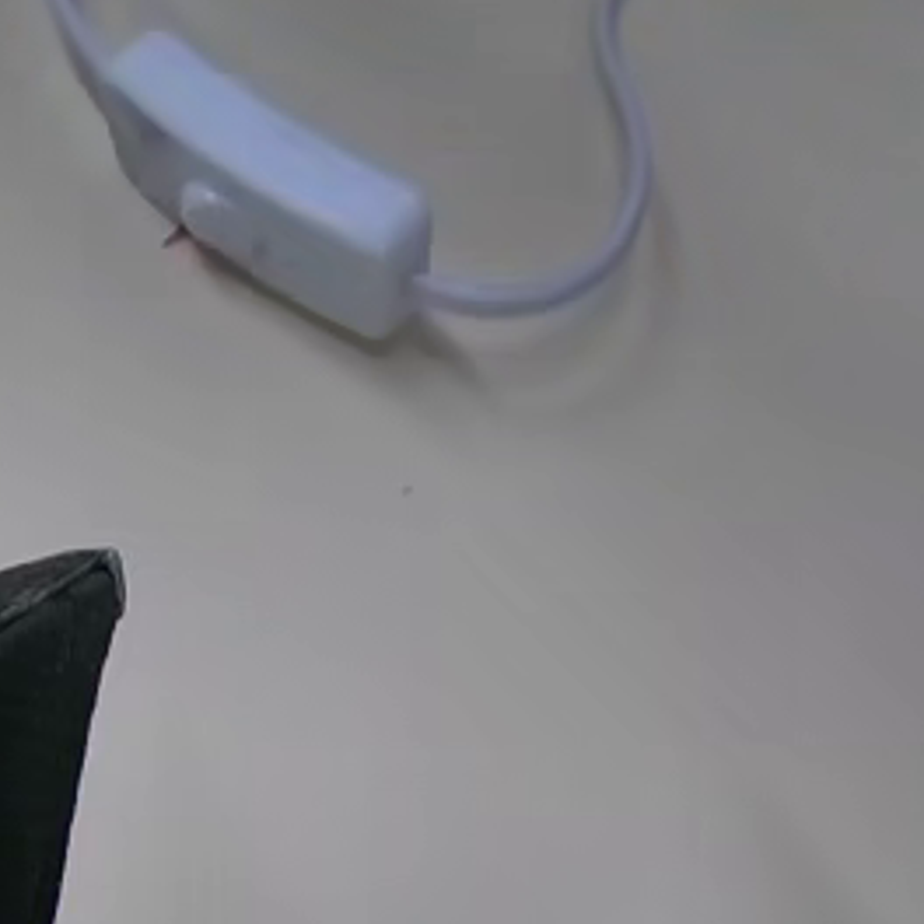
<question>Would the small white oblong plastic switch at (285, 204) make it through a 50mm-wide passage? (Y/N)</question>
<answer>Y</answer>
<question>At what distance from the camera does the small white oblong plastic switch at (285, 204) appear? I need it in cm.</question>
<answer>Its depth is about 20.8cm.</answer>
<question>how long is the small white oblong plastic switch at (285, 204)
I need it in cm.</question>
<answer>Roughly 5.7cm.</answer>
